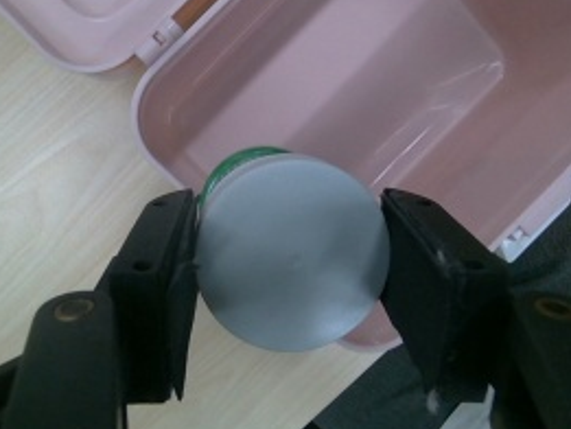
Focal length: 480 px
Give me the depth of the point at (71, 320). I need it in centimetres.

6.4 cm

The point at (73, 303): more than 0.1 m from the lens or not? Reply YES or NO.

NO

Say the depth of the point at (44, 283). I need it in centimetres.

30.6 cm

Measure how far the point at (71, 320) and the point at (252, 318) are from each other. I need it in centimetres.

4.0 cm

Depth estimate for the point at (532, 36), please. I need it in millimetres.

302 mm

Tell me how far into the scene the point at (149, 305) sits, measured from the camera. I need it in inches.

2.9 in

